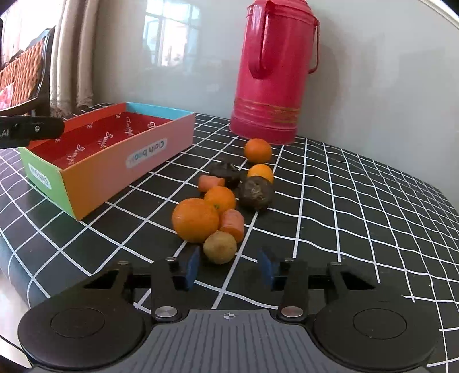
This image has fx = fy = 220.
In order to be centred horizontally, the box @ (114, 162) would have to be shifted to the right.
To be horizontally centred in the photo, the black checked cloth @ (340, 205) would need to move left.
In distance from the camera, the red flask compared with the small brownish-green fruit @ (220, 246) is farther.
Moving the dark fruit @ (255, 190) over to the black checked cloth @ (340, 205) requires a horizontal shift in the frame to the right.
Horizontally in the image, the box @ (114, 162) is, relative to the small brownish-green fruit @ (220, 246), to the left.
